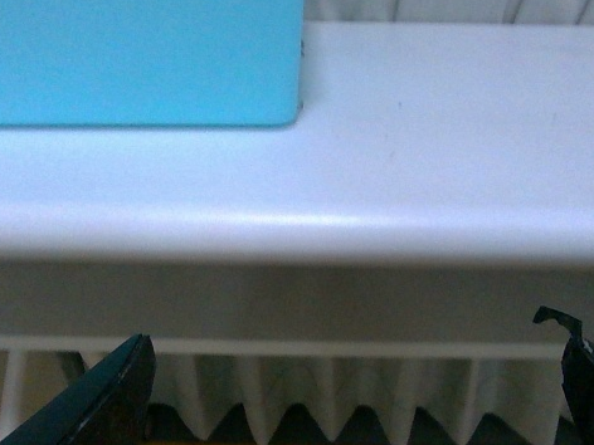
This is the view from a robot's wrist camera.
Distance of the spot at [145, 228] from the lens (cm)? 24.4 centimetres
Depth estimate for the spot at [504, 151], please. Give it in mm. 317 millimetres
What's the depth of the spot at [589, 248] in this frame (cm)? 24.8 centimetres
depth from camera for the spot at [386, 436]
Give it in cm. 90.0 centimetres
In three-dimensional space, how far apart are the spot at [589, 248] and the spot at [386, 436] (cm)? 75.4 centimetres
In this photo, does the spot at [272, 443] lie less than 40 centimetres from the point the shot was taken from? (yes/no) no
